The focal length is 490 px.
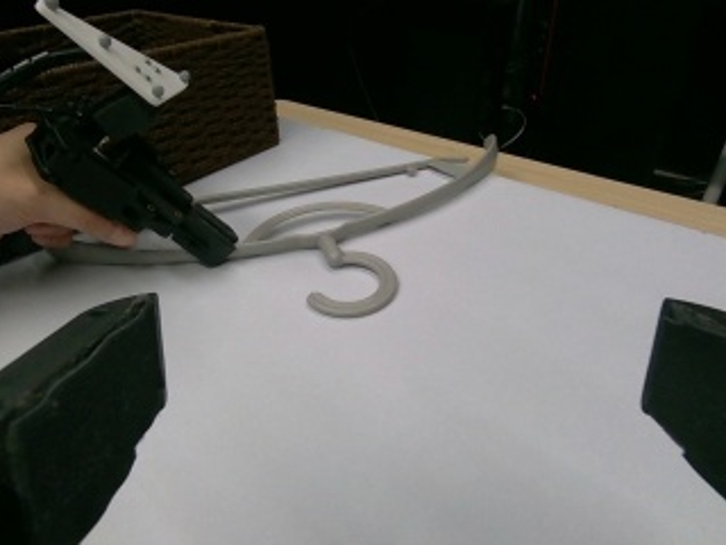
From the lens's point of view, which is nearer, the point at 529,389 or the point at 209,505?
the point at 209,505

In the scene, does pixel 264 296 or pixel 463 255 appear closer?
pixel 264 296

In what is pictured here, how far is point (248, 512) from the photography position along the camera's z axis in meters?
0.21

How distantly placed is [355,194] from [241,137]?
0.15 m

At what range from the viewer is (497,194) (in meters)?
0.44

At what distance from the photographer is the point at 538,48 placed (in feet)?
5.57

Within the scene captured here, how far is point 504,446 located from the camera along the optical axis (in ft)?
0.78

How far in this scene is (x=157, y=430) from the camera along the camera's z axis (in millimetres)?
251

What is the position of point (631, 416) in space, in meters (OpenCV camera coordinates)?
(0.134, 0.072, 0.247)

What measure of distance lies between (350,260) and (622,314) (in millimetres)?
182

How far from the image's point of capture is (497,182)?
17.97 inches

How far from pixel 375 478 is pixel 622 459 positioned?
0.11 metres

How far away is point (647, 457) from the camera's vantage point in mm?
228

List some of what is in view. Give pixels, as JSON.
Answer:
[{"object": "hanger", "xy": [389, 284]}]

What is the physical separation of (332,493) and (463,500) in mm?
58

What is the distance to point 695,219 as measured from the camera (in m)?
0.43

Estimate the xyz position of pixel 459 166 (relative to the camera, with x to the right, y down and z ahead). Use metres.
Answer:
(0.096, -0.105, 0.492)

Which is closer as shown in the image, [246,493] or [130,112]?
[246,493]
